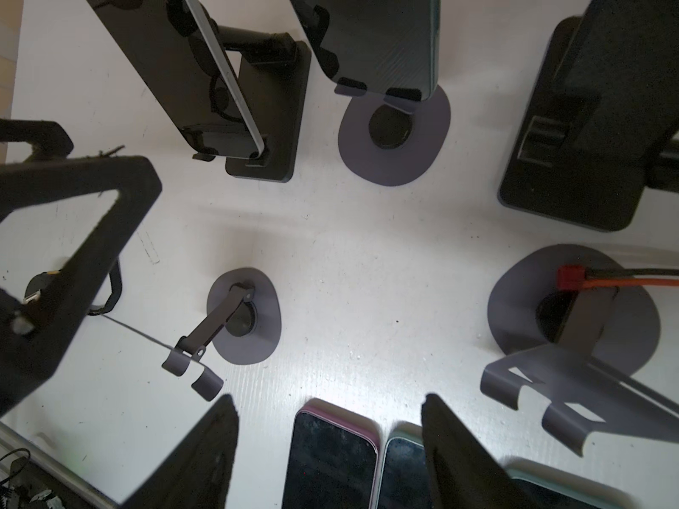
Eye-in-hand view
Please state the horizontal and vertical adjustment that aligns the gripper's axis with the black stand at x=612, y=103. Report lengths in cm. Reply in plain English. To center the black stand at x=612, y=103 on the tool axis, the gripper moves 12.3 centimetres to the right and 8.4 centimetres up.
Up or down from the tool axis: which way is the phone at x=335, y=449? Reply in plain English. To aim directly at the phone at x=335, y=449, the end effector must shift, in its own frame, down.
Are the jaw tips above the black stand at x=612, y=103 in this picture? No.
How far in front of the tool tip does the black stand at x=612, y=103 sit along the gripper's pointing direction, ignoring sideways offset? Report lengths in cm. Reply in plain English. The forward offset of the black stand at x=612, y=103 from the gripper's fingertips along the approach axis is 7.2 centimetres.
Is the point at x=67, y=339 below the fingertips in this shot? No.
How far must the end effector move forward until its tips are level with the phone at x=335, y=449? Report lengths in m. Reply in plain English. Along the gripper's pointing direction, the phone at x=335, y=449 lies ahead of the fingertips by 0.069 metres.
